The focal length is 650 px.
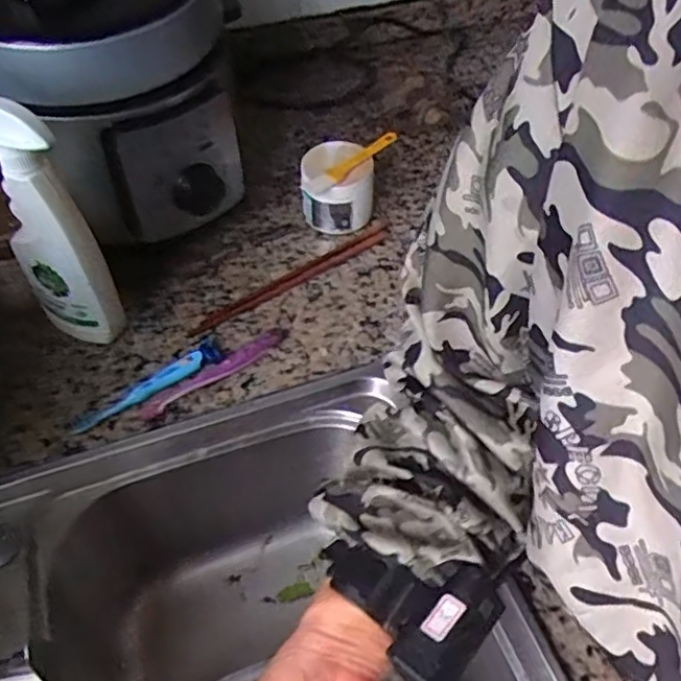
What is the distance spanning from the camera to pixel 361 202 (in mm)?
710

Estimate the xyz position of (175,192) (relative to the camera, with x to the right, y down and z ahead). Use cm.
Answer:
(-15.9, -14.2, 62.8)

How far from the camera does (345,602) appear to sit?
370mm

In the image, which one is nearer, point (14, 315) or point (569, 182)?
point (569, 182)

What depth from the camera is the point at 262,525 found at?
0.675 m

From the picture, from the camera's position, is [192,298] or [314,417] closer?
[314,417]

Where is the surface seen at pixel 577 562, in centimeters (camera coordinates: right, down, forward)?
(9.8, 9.2, 27.1)

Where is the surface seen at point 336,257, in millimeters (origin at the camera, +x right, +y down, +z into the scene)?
(-4, -89, 702)

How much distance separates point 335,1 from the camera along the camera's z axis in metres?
0.956

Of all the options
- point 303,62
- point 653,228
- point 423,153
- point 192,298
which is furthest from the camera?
point 303,62

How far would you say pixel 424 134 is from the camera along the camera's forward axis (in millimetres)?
844

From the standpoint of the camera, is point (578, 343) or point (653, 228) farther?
point (578, 343)

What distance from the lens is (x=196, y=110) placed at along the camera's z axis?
58.7 cm

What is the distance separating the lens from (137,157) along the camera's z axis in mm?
583

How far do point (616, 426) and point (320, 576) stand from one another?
1.616 feet

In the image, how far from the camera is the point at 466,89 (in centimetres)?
90.2

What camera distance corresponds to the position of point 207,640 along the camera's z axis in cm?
64.3

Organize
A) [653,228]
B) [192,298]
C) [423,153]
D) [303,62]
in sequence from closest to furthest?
[653,228]
[192,298]
[423,153]
[303,62]

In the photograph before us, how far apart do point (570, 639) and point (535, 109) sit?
1.234ft

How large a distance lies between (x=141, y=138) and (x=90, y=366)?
0.214 m

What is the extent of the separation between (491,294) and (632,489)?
0.347 feet

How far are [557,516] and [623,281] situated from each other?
0.340 ft

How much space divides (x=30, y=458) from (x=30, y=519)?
52mm
